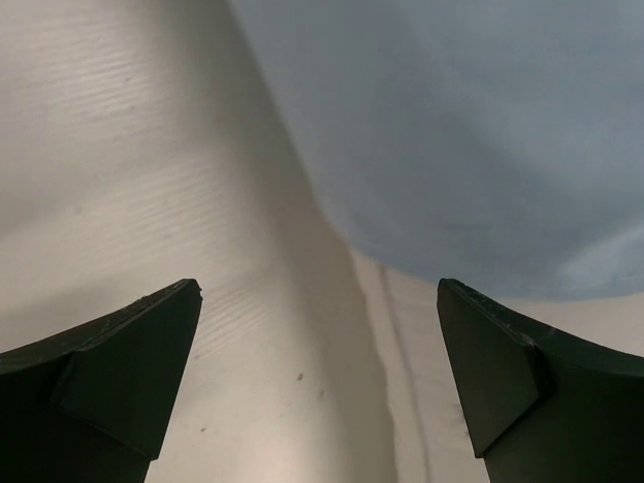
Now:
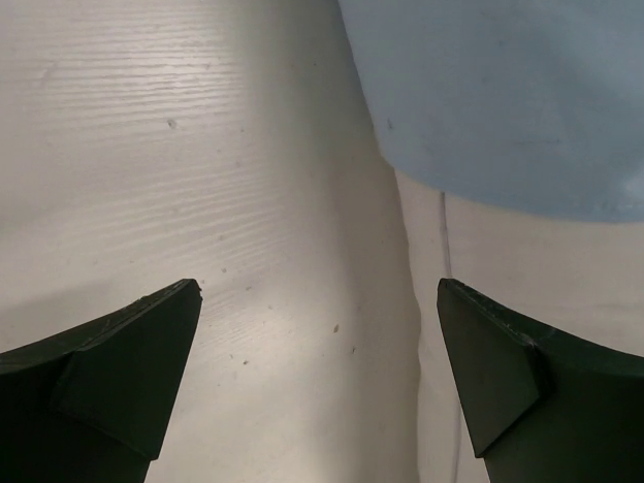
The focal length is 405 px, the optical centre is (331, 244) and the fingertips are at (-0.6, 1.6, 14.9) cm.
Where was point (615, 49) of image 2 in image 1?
[530, 130]
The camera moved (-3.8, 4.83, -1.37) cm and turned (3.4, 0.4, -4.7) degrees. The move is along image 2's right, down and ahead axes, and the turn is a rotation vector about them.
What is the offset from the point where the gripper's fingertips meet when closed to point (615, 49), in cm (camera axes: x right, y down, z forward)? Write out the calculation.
In image 1: (530, 130)
Lens distortion: small
Corrected for the turn = (530, 130) rotated by (-3.4, -0.4, 4.7) degrees = (531, 172)
Parallax in y = 172 - 49 = 123 px
Pixels from centre = 172 - 244 = -72 px
Depth = (focal length × move down - pixels from centre × move ahead) / parallax = (405 × 4.83 - (-72) × (-1.37)) / 123 = (1956.15 - 98.64) / 123 = 1857.51 / 123 = 15.1 cm
Right of the camera ≈ 10.8 cm
Down from the camera ≈ -7.4 cm
Offset = (right, down, depth) - fingertips = (10.8, -7.4, 15.1) - (-0.6, 1.6, 14.9) = (11.4, -9.0, 0.2) cm
Is that point where the fingertips would close? no
